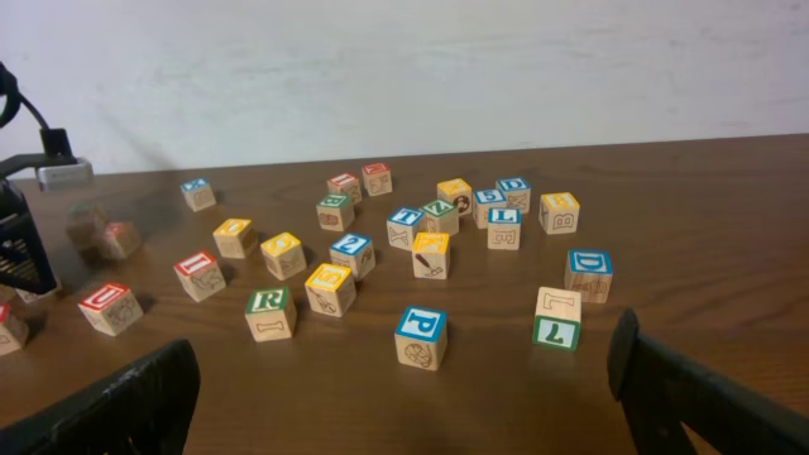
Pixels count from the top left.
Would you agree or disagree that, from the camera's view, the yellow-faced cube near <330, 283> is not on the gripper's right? agree
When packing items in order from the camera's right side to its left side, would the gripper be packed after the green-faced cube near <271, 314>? no
